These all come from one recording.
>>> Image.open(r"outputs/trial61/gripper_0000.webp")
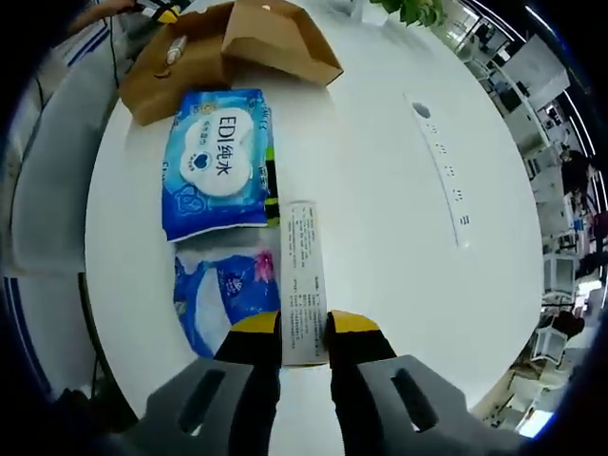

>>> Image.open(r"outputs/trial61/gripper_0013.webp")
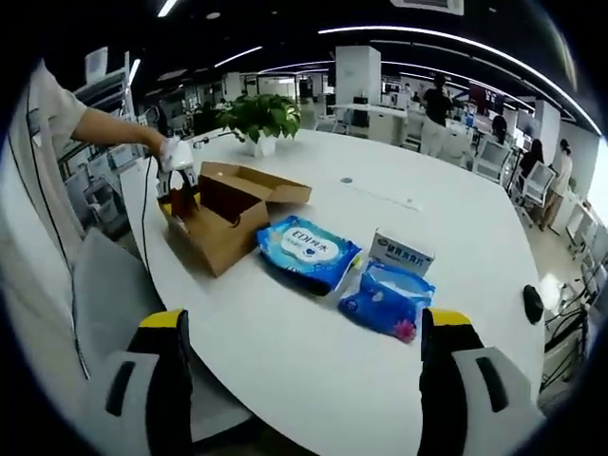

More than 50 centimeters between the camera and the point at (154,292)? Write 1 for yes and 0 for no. 0
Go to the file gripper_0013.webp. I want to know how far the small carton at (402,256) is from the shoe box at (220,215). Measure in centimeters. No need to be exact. 44
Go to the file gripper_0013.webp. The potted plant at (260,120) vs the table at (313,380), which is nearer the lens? table
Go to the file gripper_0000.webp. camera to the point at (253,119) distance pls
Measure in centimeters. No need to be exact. 19
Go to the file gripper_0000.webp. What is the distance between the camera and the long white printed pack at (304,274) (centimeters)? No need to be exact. 13
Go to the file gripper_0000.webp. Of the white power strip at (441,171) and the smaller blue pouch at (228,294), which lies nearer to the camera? smaller blue pouch
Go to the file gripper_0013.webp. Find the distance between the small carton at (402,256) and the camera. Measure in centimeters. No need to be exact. 32
